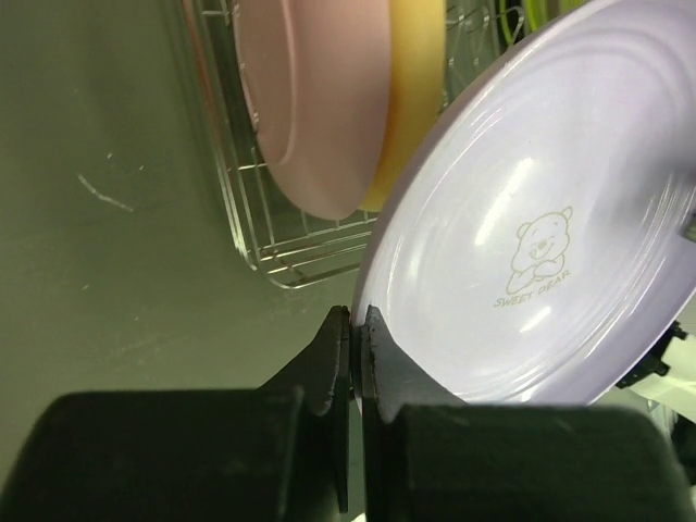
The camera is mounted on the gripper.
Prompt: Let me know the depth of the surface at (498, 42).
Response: 477 mm from the camera.

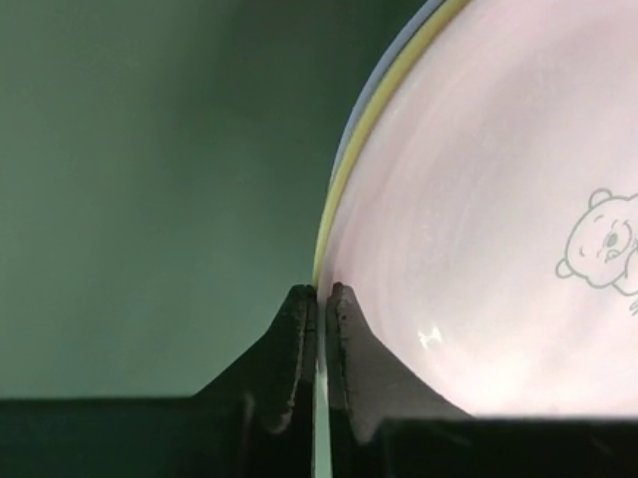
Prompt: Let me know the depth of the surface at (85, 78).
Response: 185 mm from the camera.

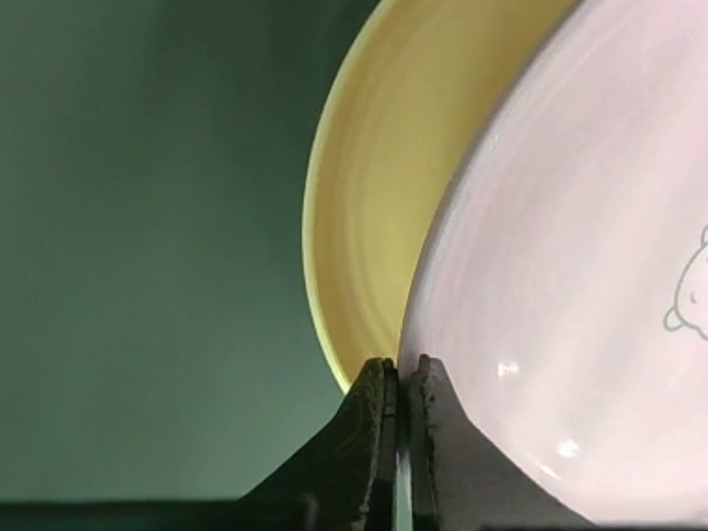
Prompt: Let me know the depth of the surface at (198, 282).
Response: 241 mm from the camera.

